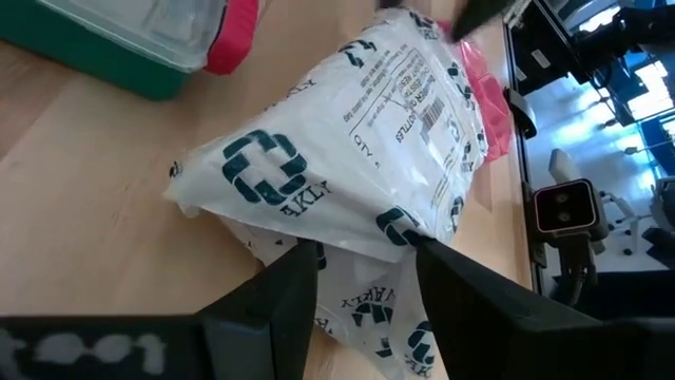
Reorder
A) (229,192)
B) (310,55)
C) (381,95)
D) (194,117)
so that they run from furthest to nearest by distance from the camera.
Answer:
(310,55) > (194,117) > (381,95) > (229,192)

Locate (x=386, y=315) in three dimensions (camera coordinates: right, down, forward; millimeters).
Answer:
(15, 40, 111)

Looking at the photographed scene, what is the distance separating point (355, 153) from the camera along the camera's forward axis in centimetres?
9.7

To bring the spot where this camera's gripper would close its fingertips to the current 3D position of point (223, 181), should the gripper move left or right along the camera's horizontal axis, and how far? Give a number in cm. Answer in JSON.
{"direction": "left", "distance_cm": 4.1}

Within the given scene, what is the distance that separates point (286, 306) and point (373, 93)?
0.246 feet

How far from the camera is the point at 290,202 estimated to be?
0.09 m

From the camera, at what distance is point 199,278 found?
12.0cm

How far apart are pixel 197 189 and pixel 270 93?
0.09 meters

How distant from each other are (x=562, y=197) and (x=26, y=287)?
0.34 metres

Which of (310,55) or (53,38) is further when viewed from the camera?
(310,55)

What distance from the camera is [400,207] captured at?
95mm

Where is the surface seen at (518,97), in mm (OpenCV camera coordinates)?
(194, -103, 368)

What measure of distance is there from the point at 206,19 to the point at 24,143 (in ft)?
0.22

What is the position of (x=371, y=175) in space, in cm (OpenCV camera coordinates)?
(0.9, -0.5, 9.5)

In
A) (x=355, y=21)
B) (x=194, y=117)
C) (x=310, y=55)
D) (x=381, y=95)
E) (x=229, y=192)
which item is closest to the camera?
(x=229, y=192)

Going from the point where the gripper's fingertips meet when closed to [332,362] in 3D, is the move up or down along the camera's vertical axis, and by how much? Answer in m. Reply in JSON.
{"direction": "down", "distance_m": 0.051}

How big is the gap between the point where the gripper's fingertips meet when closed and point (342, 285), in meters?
0.01

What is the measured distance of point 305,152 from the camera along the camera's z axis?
91mm

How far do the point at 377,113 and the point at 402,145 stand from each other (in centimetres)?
1.3

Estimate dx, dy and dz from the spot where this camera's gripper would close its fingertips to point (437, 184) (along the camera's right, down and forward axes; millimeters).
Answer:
(21, -22, 1)

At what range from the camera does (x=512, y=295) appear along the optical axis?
0.07 m

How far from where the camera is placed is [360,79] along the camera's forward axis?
0.372 feet

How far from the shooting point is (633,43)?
56.5 centimetres

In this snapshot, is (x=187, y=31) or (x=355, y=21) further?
(x=355, y=21)

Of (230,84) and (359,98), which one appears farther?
(230,84)

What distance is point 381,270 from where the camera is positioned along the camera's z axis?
4.13 inches
